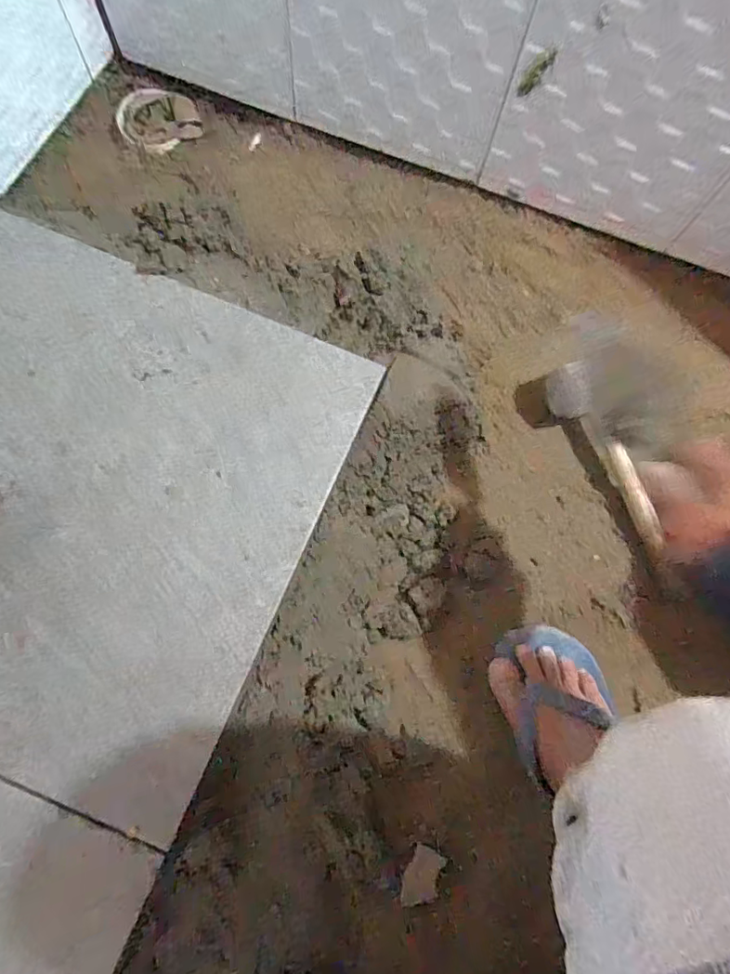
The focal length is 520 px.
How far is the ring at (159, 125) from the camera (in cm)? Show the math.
Endpoints: (115, 123), (203, 123)
True span: about 11.9 cm
Span in pixels = 203 - 115 = 88 px
Depth = focal length * true span / span in pixels = 520 * 11.9 / 88 = 70.3 cm
